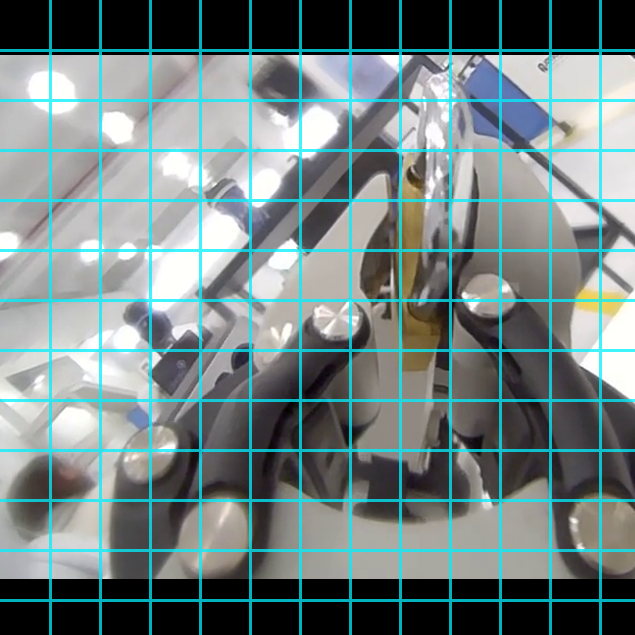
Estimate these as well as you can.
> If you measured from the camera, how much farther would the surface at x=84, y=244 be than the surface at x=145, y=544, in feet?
21.3
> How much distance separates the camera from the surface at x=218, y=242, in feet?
21.3
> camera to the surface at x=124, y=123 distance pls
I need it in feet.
17.6
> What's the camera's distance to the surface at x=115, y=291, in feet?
23.4
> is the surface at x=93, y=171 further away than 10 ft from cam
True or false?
true
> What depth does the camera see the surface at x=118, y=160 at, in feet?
18.5
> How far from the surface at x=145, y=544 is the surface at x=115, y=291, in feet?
24.5
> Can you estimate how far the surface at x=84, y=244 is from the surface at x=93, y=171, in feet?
3.8
